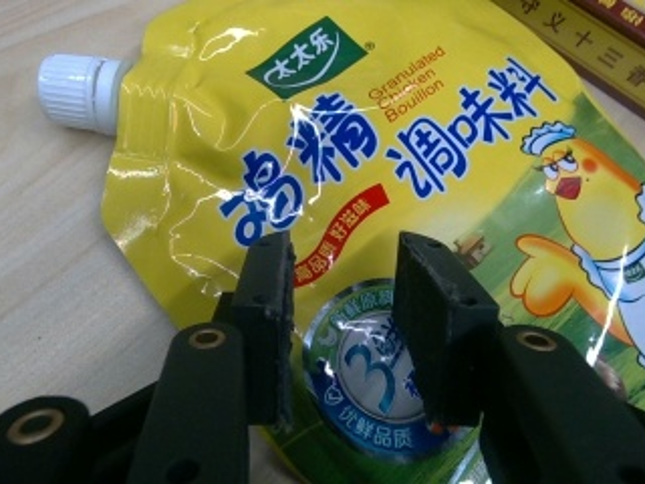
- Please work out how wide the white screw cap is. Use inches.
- around 0.9 inches
